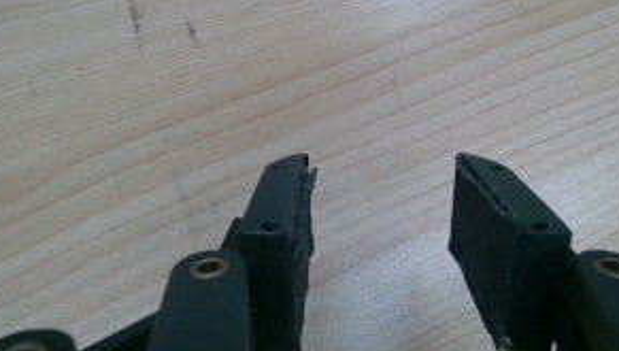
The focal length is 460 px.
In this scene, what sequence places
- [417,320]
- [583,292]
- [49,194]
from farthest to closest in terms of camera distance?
[49,194], [417,320], [583,292]

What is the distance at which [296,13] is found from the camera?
19.2 centimetres

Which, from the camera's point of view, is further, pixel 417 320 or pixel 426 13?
pixel 426 13

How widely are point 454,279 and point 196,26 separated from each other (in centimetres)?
14.0

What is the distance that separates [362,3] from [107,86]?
0.108m

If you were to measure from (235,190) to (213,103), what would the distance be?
0.125 feet

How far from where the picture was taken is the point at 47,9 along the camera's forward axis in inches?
7.96

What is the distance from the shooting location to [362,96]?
0.169 metres

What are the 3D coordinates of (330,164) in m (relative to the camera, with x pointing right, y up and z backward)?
(0.007, 0.004, -0.156)

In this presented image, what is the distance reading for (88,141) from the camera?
0.168 meters

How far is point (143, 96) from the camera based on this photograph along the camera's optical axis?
0.176 m

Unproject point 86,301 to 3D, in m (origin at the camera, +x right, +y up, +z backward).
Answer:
(-0.066, -0.037, -0.140)

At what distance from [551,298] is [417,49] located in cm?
12.6

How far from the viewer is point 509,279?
74 millimetres

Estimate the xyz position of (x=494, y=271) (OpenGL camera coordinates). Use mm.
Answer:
(32, -17, -79)

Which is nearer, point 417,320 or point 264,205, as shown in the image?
point 264,205

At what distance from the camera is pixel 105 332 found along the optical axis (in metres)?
0.135

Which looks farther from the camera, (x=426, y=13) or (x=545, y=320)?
(x=426, y=13)

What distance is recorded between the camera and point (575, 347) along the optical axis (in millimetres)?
67

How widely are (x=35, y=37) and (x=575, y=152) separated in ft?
0.702

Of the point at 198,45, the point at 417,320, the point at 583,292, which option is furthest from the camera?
the point at 198,45

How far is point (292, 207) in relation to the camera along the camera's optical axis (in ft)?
0.270

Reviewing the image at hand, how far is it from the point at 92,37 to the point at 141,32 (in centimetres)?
2.0
